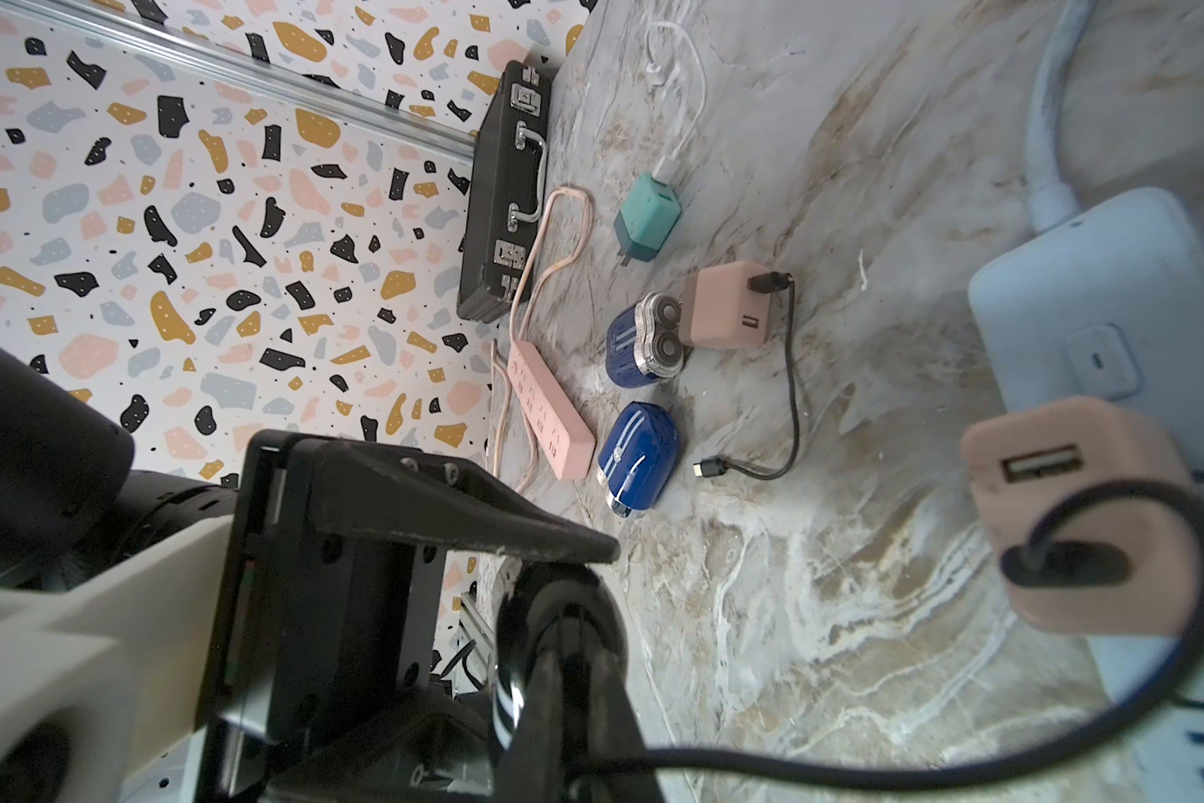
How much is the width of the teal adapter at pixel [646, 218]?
42 millimetres

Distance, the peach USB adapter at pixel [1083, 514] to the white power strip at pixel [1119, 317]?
65 millimetres

